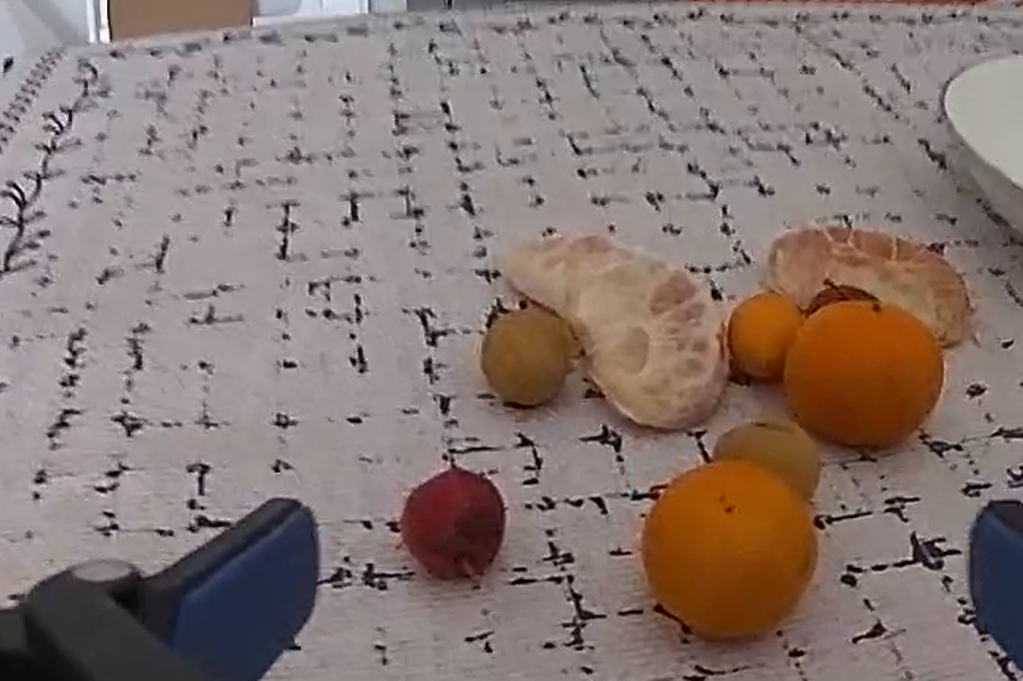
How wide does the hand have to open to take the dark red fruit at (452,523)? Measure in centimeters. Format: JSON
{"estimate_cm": 2.4}
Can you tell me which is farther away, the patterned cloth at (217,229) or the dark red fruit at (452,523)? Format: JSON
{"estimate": "patterned cloth"}
